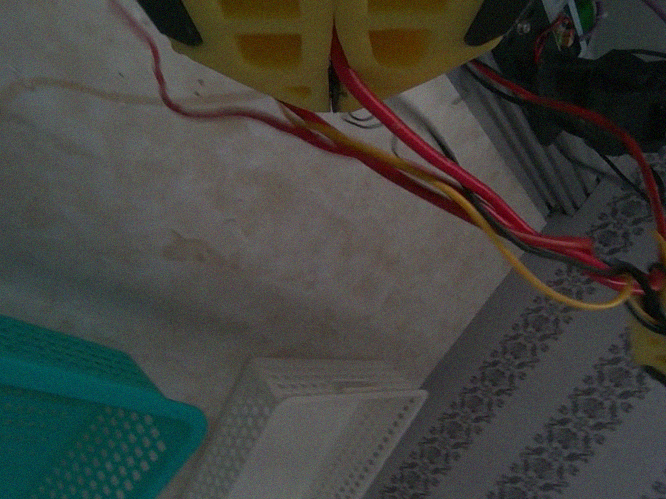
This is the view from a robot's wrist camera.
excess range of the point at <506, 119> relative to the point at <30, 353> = 23.9 centimetres
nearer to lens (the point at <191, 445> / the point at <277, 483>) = The point at <191, 445>
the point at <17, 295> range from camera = 29.7 centimetres
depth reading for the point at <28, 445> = 35.4 centimetres
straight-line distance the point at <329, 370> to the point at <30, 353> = 31.5 centimetres
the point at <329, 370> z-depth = 49.7 centimetres
